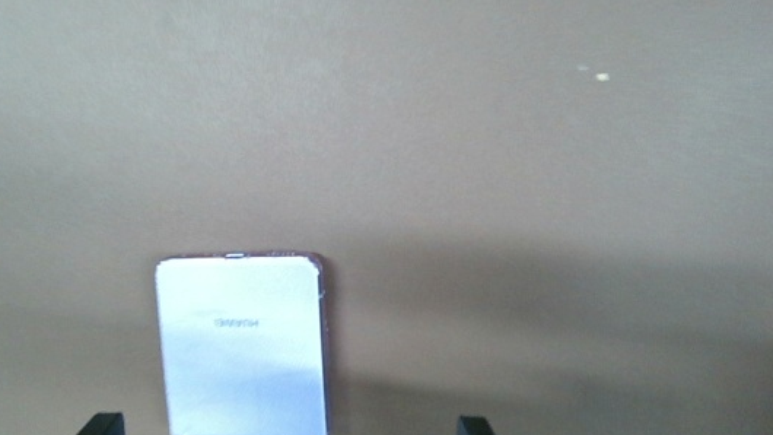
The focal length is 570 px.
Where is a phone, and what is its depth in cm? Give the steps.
Location: (239, 316)
Opposite edges: (162, 349), (323, 346)
Apparent size = √((323 - 162)² + (349 - 346)²) = 161 px
True size ≈ 7.5 cm
Depth = focal length · true size / apparent size = 570 · 7.5 / 161 = 26.6 cm
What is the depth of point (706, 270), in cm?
23.9
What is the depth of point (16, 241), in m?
0.275
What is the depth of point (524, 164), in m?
0.242
